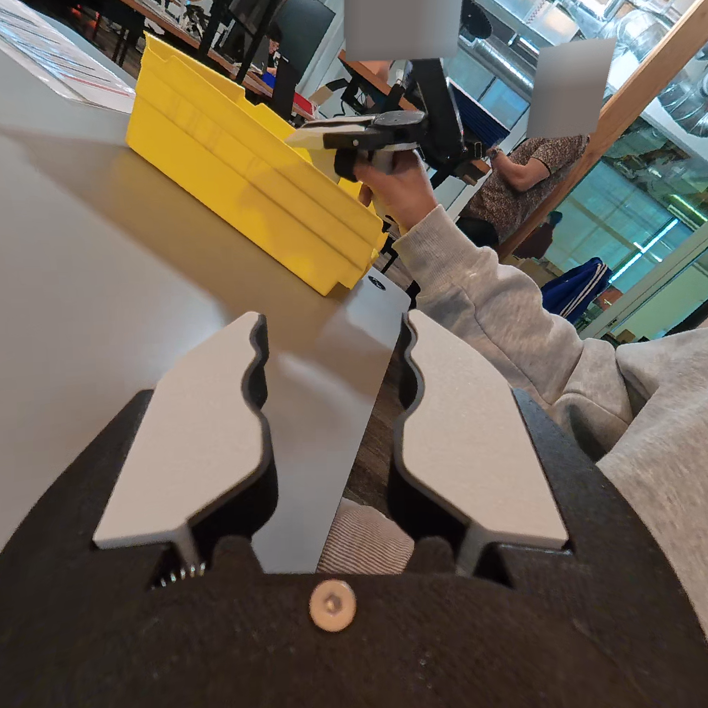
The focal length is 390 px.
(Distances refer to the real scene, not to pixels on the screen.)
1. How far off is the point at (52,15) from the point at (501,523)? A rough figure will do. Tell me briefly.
Approximately 341 centimeters.
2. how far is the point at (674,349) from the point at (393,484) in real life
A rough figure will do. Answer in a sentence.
It comes to 38 centimeters.
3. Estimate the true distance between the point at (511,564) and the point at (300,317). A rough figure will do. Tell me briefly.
Roughly 31 centimeters.
